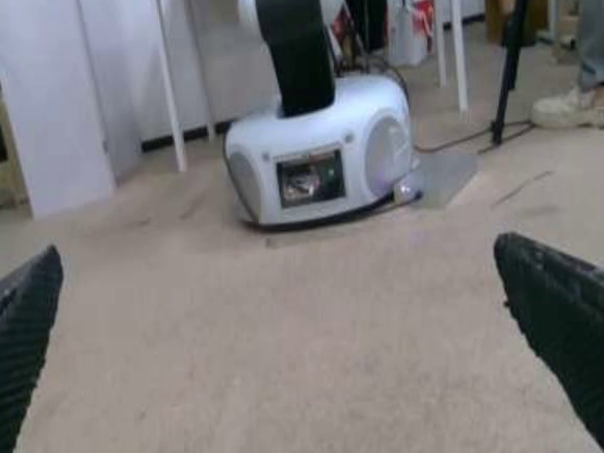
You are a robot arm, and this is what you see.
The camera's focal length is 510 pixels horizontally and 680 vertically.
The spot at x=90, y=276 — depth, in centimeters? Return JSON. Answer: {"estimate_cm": 120.8}
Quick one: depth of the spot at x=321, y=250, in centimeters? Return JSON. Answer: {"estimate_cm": 111.8}
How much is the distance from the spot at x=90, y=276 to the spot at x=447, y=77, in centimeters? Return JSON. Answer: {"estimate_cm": 164.7}
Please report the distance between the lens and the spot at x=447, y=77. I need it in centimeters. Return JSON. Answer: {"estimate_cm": 225.8}
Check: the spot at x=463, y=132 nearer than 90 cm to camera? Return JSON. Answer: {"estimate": false}
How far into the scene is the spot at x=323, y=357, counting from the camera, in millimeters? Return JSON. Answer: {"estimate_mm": 809}
